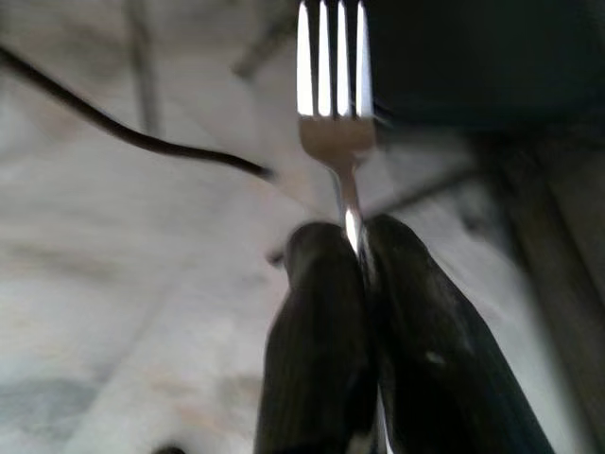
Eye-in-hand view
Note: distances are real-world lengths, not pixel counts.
Say how far pixel (x=579, y=253) is from pixel (x=234, y=40). Tell me briefly.
Answer:
Somewhere around 86.0 centimetres.
Say how far pixel (x=139, y=402) is from pixel (x=414, y=239). Tell me briefly.
Answer:
Somewhere around 65.9 centimetres.
Say how far pixel (x=487, y=290) is from pixel (x=120, y=410). Tell me briefly.
Answer:
Somewhere around 73.3 centimetres.
Pixel (x=579, y=253) is how far from the camera? Tell me briefly.
Answer:
Roughly 75.0 centimetres.
depth from camera for pixel (x=487, y=290)
Tell me briefly.
Answer:
It's roughly 81.8 centimetres from the lens.
